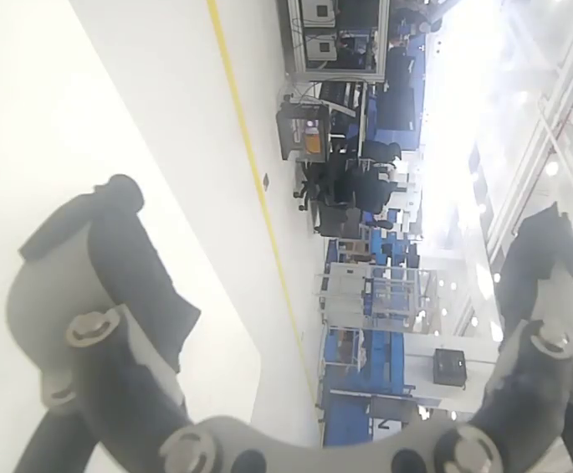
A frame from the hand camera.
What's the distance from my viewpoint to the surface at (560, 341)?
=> 0.075 m
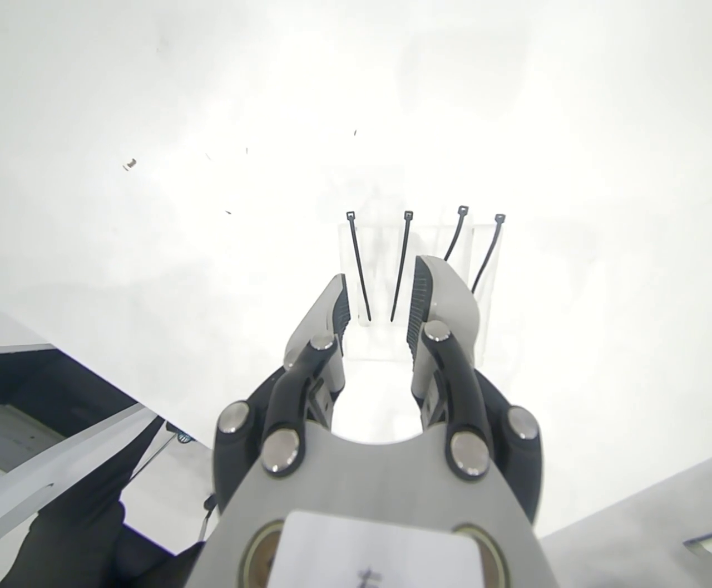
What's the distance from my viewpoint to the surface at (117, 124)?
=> 0.176 m
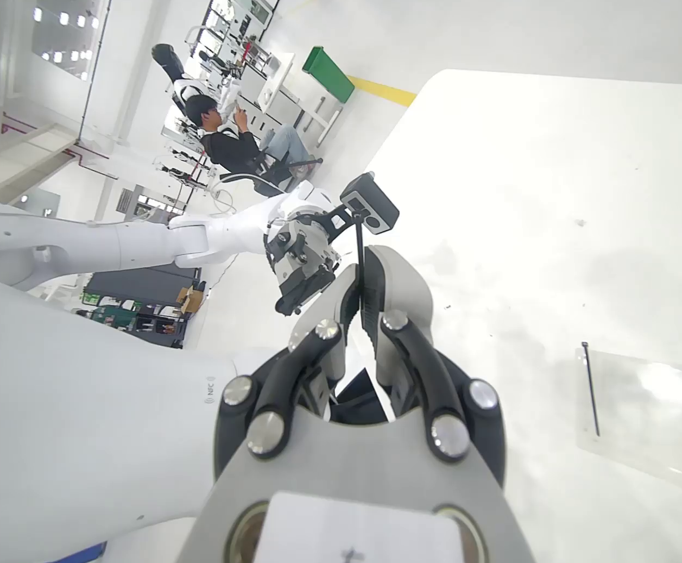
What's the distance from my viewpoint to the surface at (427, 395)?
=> 0.066 m
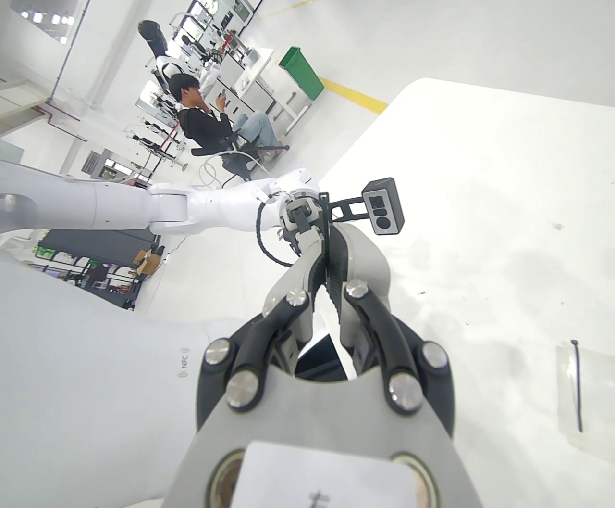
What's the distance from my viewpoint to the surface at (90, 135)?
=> 4.629 m
